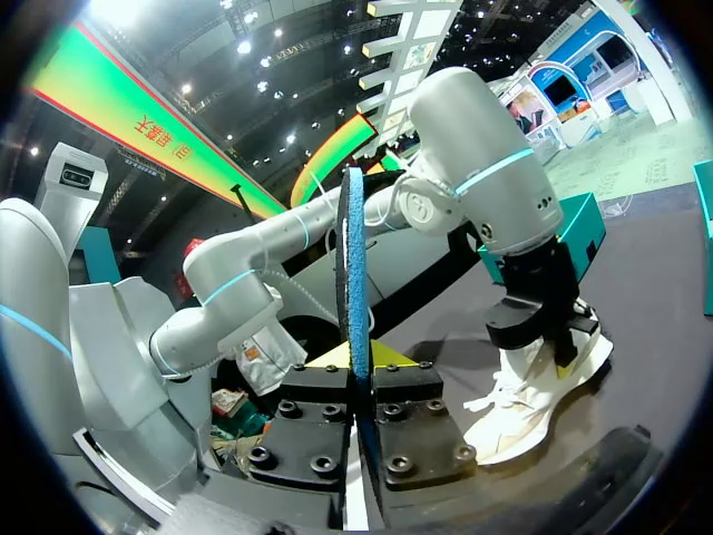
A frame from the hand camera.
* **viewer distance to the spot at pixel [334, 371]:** 8 cm.
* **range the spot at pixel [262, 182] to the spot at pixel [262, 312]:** 709 cm.
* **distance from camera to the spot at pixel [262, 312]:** 37 cm.
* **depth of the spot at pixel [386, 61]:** 502 cm.
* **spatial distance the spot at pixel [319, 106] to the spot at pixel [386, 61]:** 239 cm.
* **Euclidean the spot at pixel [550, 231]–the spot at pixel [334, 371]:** 20 cm.
